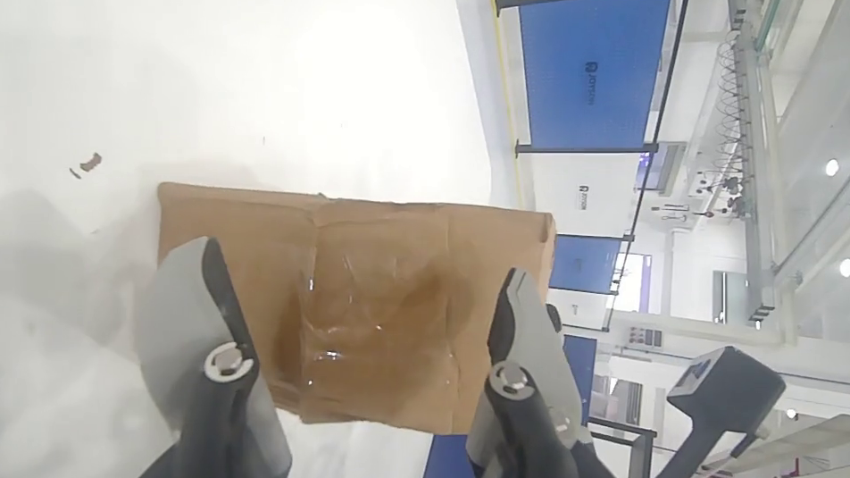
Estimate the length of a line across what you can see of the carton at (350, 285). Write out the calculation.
Physical size ≈ 7.8 cm
Opposite edges: (341, 421), (357, 200)
Apparent size = √((357 - 341)² + (421 - 200)²) = 222 px
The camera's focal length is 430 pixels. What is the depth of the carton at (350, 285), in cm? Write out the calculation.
Depth = focal length × physical size / apparent size = 430 × 7.8 / 222 = 15.1 cm
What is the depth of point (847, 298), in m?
4.536
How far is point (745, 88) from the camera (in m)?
4.872
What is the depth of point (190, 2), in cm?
17.2
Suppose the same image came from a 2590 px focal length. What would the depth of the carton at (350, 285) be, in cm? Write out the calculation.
Depth = focal length × physical size / apparent size = 2590 × 7.8 / 222 = 91.0 cm
